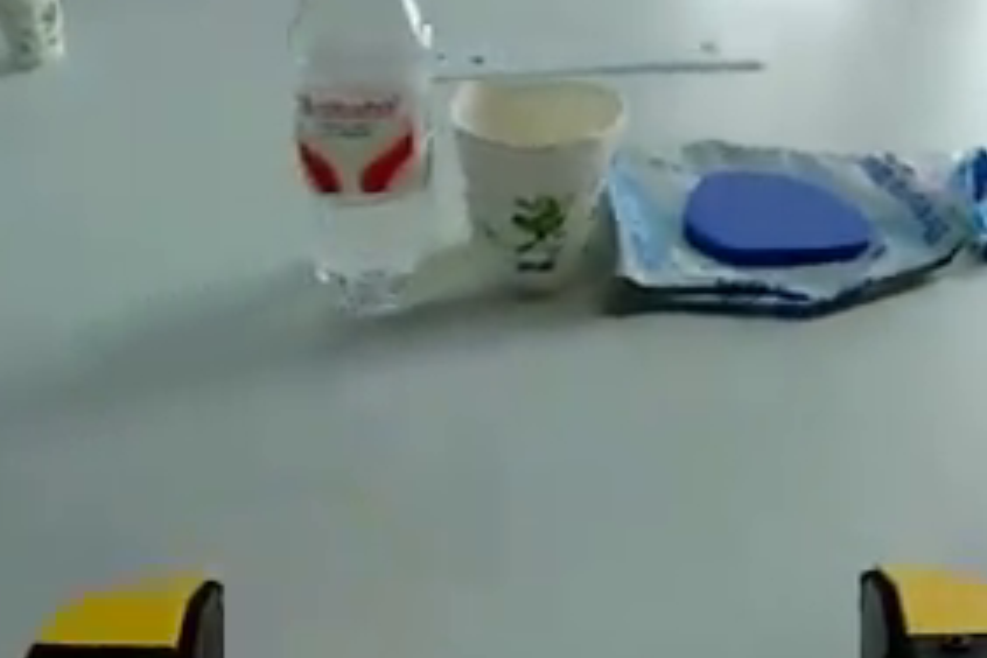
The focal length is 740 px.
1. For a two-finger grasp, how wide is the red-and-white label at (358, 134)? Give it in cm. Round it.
5 cm
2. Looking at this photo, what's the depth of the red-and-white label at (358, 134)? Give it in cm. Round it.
26 cm
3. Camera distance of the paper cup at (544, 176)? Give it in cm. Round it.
29 cm
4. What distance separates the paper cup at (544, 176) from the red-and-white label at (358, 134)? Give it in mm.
76 mm
